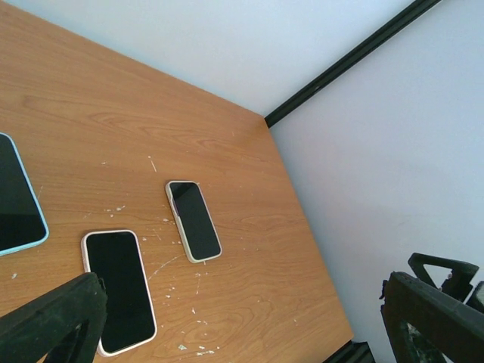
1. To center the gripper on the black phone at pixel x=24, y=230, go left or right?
Left
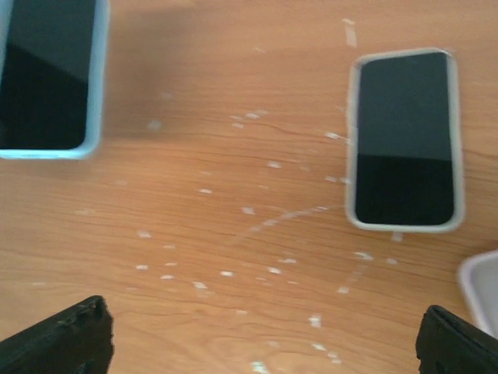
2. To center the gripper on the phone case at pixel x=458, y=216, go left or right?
Right
